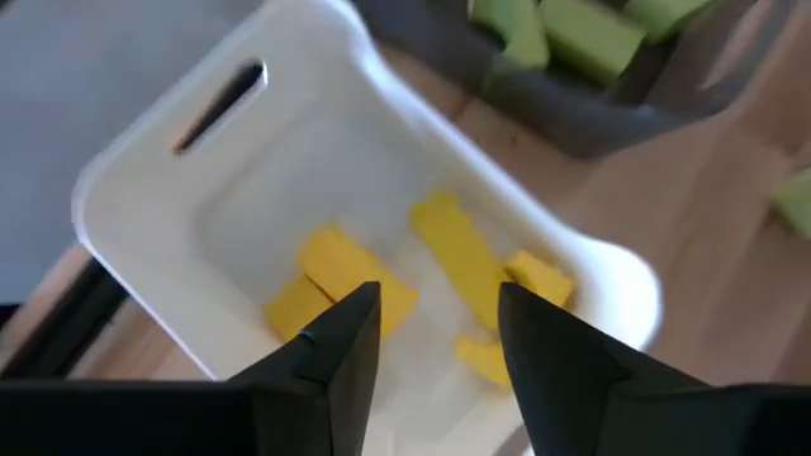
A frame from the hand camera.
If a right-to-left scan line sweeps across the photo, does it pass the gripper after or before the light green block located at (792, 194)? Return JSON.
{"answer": "after"}

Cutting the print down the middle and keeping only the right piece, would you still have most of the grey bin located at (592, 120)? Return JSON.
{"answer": "yes"}

